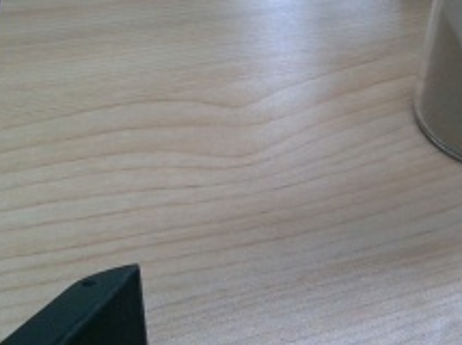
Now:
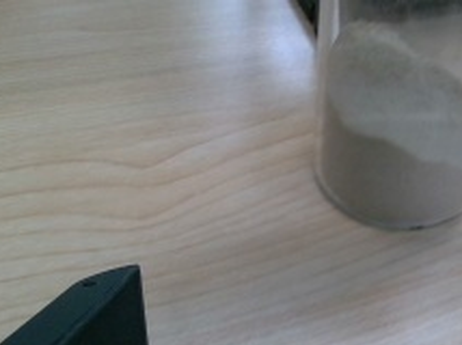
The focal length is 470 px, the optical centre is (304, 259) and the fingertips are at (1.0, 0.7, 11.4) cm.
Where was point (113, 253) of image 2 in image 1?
[213, 190]
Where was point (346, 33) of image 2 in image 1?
out of view
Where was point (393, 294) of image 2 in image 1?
out of view
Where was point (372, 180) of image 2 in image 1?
out of view
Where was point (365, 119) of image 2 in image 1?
out of view
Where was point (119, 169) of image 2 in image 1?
[212, 108]
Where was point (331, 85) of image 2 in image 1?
[450, 12]
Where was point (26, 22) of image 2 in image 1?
out of view
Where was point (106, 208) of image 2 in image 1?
[203, 146]
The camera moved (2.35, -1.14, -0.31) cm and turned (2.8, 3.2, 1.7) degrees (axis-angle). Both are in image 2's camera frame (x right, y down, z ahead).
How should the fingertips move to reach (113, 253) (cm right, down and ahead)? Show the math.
Same point in image 1: (213, 190)
Lens distortion: small
With the camera's turn undone = (213, 190) rotated by (-2.8, -3.2, -1.7) degrees = (184, 216)
Parallax in x = 184 - 113 = 71 px
Pixels from centre = 184 - 304 = -120 px
Depth = (focal length * move right - pixels from centre * move ahead) / parallax = (470 * 2.35 - (-120) * (-0.31)) / 71 = (1104.5 - 37.2) / 71 = 1067.3 / 71 = 15.0 cm
Right of the camera = (x - centre x) * depth / focal length = (113 - 304) * 15.0 / 470 = -6.1 cm
Down from the camera = (y - centre y) * depth / focal length = (253 - 259) * 15.0 / 470 = -0.2 cm
From the fingertips = (right, down, depth) - fingertips = (-6.1, -0.2, 15.0) - (1.0, 0.7, 11.4) = (-7.1, -0.9, 3.6) cm
Between the fingers? no
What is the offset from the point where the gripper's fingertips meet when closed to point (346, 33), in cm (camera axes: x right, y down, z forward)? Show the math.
Same point in image 1: out of view, so can't triangulate
Depth by eye: about 12.0 cm
Right of the camera = (x - centre x) * depth / focal length = (346 - 304) * 12.0 / 470 = 1.1 cm
Down from the camera = (y - centre y) * depth / focal length = (33 - 259) * 12.0 / 470 = -5.8 cm
From the fingertips = (right, down, depth) - fingertips = (1.1, -5.8, 12.0) - (1.0, 0.7, 11.4) = (0.1, -6.5, 0.6) cm
Between the fingers? no
